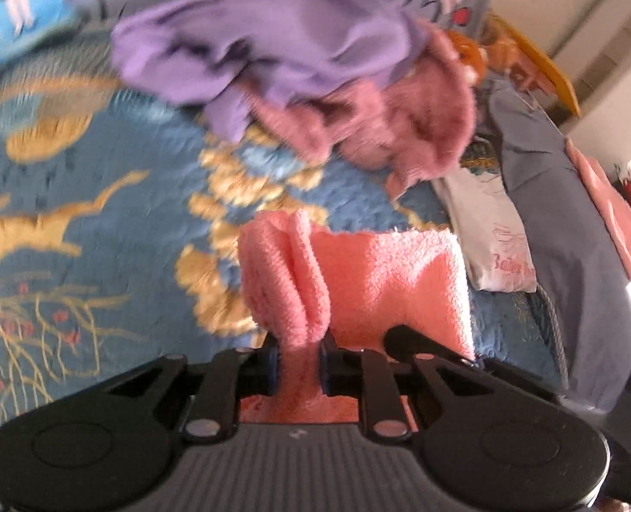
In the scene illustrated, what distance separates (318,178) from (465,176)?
0.811 ft

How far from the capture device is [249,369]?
0.314ft

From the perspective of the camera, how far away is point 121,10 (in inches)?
12.50

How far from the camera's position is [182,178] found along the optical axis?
0.252m

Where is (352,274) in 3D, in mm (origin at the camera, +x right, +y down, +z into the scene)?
(18, 9, 158)

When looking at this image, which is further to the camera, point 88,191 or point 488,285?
point 488,285

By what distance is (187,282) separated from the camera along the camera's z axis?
21.3 cm

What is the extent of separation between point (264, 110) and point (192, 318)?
0.714 ft

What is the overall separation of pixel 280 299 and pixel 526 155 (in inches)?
21.94

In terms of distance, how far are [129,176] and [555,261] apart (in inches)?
23.55

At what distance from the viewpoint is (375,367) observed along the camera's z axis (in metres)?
0.090

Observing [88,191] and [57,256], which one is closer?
[57,256]

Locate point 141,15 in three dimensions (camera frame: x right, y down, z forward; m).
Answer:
(-0.177, -0.255, 0.225)

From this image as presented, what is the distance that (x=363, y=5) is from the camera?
0.272 m

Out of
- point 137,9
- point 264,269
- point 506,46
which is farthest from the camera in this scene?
point 506,46

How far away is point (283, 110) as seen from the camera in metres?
0.307

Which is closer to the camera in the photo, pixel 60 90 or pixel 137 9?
pixel 60 90

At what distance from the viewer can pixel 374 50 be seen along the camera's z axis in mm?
275

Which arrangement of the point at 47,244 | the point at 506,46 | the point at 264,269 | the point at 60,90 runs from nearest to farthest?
the point at 264,269 < the point at 47,244 < the point at 60,90 < the point at 506,46

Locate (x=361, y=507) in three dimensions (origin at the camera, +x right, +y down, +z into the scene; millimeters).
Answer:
(8, 41, 40)

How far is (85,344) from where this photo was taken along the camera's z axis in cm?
16.1

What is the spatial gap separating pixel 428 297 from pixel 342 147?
0.243 metres

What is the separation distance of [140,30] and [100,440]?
350 millimetres
